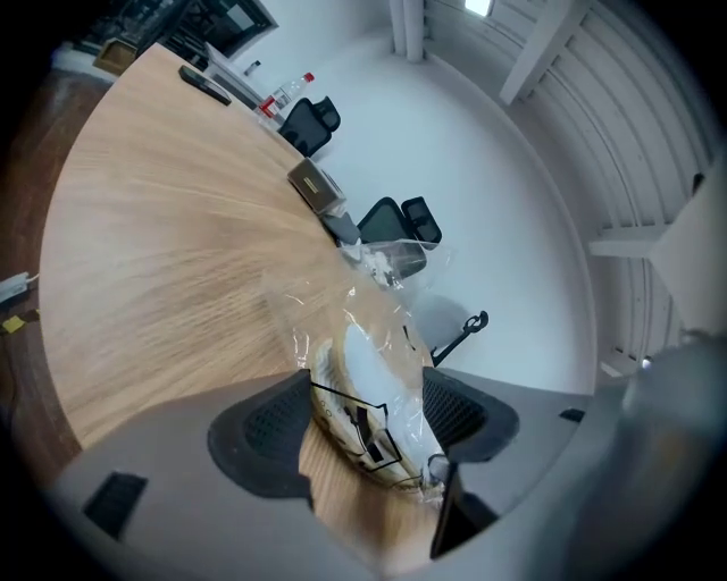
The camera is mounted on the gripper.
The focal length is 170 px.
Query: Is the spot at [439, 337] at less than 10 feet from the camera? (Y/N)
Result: Y
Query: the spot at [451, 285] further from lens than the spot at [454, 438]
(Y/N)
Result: Y
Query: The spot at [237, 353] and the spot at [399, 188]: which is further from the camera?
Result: the spot at [399, 188]
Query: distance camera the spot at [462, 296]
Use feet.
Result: 4.9 feet
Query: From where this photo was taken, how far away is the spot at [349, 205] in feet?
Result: 5.1 feet
